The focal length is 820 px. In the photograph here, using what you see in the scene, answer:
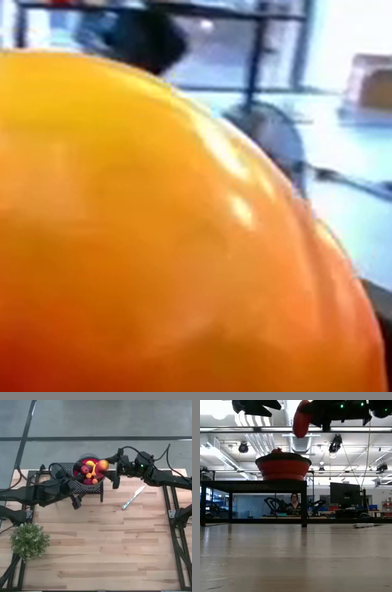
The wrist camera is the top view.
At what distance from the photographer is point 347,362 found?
84 millimetres

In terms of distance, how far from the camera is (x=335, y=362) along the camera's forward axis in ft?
0.273

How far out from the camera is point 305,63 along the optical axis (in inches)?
201.38

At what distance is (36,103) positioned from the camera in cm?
8.1

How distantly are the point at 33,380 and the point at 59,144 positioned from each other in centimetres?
2.2

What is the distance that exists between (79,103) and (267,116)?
3.397m

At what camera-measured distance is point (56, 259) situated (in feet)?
0.245

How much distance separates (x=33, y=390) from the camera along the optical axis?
0.074m

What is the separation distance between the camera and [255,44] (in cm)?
452.8

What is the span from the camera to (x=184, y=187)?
81 millimetres

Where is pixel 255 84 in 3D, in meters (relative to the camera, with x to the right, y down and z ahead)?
(0.297, -0.611, 4.585)

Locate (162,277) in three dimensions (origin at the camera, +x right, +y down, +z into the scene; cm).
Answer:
(-0.3, 0.8, 7.7)

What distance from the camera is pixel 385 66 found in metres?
4.963

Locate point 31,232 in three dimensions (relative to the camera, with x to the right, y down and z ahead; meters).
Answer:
(-0.015, 0.003, 0.075)
